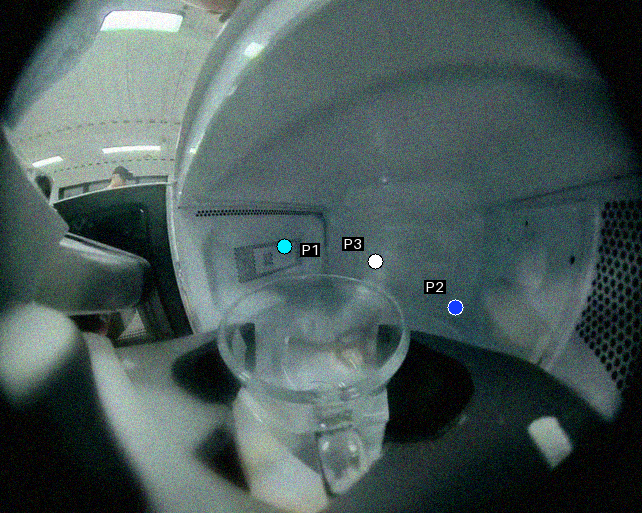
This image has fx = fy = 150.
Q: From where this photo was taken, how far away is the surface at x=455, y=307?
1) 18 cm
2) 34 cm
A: 1
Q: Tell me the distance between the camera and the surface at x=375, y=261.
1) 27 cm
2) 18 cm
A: 1
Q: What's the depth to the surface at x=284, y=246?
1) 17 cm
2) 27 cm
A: 2
